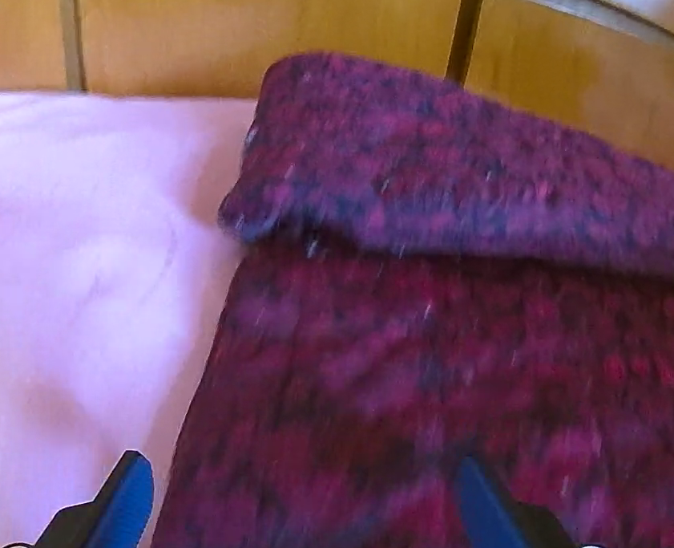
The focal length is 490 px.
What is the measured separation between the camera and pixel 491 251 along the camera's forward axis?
21.6 cm

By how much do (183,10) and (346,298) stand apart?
1.220 ft

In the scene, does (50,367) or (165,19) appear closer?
(50,367)

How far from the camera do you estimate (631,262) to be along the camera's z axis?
221 millimetres

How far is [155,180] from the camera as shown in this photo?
286 mm

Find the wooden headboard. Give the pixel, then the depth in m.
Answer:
(224, 13), 0.418 m

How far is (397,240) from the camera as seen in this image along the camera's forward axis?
208 mm

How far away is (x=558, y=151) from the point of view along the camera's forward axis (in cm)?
24.6

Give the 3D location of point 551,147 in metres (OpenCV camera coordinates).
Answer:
(0.117, -0.072, 0.247)

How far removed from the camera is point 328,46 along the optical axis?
0.44 meters

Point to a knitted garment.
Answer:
(506, 438)

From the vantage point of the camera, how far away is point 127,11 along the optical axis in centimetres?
40.6

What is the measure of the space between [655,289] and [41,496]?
0.30m

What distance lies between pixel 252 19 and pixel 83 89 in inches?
7.55

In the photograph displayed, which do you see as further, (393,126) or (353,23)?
(353,23)

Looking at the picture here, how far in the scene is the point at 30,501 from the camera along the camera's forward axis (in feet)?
0.41

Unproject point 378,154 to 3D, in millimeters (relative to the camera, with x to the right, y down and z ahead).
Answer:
(19, -55, 224)

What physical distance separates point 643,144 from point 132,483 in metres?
0.62

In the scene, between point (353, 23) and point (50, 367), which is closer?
point (50, 367)
